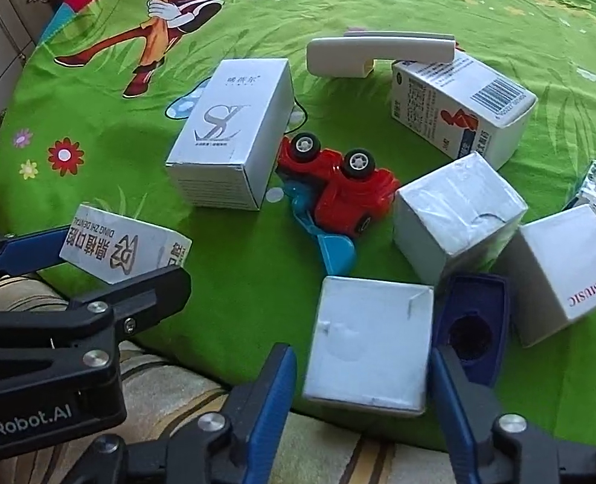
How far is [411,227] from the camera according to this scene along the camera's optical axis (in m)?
0.14

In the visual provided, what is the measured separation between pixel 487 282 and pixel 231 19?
1.032ft

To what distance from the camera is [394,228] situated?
0.516 ft

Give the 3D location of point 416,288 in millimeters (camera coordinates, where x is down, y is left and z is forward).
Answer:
(16, -40, 122)

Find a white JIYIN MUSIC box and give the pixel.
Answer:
(570, 273)

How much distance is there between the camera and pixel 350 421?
13.8cm

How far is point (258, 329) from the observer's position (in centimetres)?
16.3

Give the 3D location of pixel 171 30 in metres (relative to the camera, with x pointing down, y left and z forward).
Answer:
(-0.205, 0.132, 0.309)

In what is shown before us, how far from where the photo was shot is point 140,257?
142 mm

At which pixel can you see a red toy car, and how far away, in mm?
(340, 182), 154 mm

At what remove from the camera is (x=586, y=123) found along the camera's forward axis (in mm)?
183

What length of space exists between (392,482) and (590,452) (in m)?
0.07

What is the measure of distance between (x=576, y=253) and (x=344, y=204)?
0.10 m

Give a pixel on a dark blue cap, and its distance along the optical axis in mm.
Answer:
(473, 327), 124 mm

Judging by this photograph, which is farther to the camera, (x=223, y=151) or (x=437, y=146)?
(x=437, y=146)

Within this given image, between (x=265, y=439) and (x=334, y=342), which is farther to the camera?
(x=334, y=342)

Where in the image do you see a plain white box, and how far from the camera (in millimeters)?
[368,345], 116 millimeters

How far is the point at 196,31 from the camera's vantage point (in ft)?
0.99

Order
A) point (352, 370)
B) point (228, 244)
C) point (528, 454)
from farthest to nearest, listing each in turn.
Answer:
point (228, 244)
point (352, 370)
point (528, 454)

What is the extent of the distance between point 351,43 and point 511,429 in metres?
0.19

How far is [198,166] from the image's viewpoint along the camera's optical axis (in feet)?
0.54
